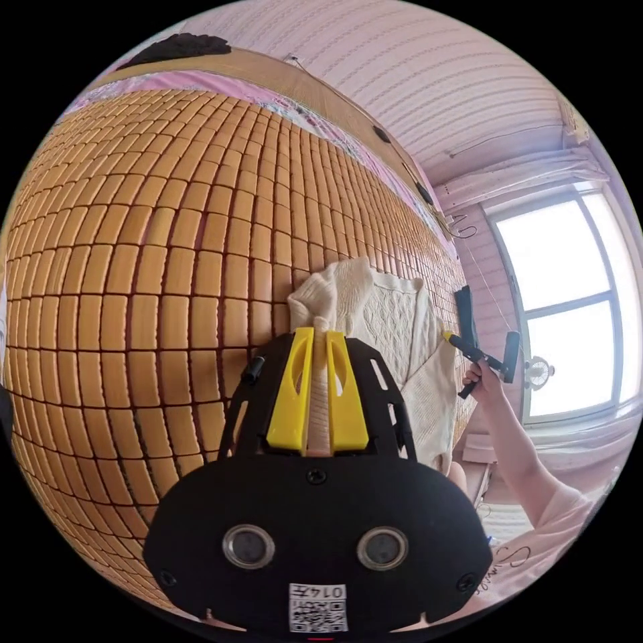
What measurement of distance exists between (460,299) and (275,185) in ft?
3.07

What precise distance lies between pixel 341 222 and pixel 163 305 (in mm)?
285

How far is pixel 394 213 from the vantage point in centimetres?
46.1

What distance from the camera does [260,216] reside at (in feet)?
0.62

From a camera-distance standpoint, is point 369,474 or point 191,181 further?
point 191,181

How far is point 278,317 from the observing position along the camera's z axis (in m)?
0.19

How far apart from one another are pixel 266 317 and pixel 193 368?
0.270 feet

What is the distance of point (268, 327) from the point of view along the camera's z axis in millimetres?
179

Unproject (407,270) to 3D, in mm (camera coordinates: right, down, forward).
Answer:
(208, -147, 437)

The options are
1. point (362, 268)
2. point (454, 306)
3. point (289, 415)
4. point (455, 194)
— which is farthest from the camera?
point (455, 194)

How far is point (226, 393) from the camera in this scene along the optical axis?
14.3 centimetres

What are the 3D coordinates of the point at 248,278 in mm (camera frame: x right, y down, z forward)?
(-74, -49, 172)

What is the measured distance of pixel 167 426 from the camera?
105 mm

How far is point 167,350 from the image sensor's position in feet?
0.38

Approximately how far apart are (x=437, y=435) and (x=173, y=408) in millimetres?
528

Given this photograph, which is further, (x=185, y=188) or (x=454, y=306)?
(x=454, y=306)

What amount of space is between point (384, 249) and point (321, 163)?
22.8 centimetres

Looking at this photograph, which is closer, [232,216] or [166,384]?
[166,384]

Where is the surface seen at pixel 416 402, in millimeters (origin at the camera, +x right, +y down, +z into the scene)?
(186, 151, 342)

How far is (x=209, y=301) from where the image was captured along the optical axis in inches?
5.69

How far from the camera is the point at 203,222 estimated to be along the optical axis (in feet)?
0.48

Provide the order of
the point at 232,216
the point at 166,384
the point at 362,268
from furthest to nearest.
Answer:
the point at 362,268 → the point at 232,216 → the point at 166,384

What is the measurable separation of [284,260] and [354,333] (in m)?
0.12
